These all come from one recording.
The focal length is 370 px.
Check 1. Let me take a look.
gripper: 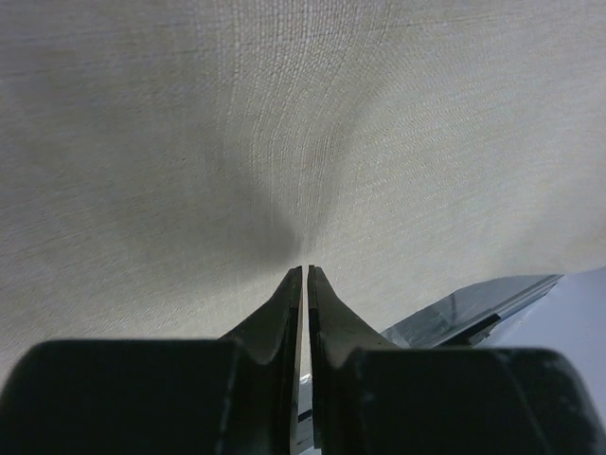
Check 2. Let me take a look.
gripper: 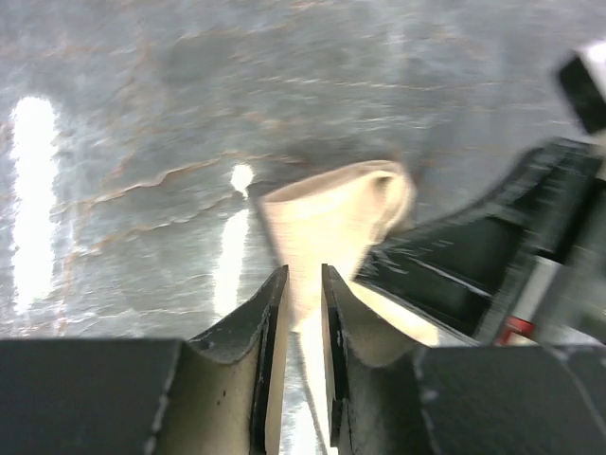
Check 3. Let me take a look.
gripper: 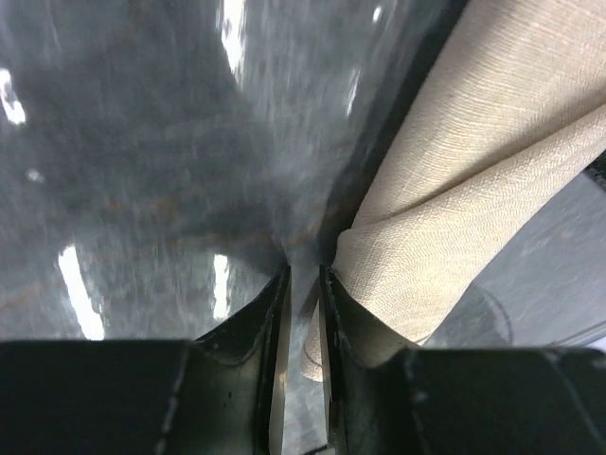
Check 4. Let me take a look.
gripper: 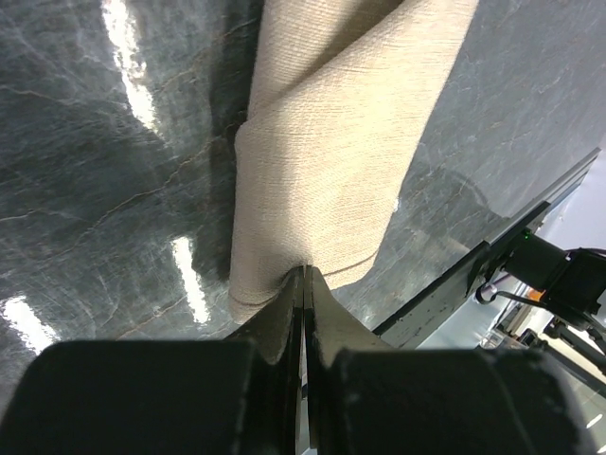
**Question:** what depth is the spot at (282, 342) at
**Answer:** 7.7 centimeters

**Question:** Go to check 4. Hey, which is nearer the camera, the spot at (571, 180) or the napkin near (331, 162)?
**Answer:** the napkin near (331, 162)

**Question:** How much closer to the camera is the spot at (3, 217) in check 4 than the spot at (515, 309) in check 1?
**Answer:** 51.0 centimeters

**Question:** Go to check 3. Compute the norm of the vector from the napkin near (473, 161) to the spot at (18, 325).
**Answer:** 15.0 centimeters

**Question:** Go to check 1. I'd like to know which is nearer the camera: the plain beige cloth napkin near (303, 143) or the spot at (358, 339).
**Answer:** the spot at (358, 339)

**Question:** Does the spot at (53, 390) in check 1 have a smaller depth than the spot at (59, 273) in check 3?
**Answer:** yes

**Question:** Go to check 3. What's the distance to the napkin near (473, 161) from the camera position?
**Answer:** 11.6 centimeters

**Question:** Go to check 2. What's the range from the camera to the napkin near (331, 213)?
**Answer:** 18.7 centimeters

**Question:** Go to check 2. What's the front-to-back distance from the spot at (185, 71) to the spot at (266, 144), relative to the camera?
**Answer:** 2.5 centimeters

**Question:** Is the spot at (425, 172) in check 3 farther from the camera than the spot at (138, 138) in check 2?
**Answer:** no

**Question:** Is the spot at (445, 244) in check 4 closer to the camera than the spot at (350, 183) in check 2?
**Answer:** no

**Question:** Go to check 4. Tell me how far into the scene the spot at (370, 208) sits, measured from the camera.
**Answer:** 15.5 centimeters

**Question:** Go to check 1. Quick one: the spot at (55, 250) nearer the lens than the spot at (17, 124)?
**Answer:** no

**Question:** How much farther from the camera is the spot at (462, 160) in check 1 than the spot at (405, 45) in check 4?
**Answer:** 6.7 centimeters

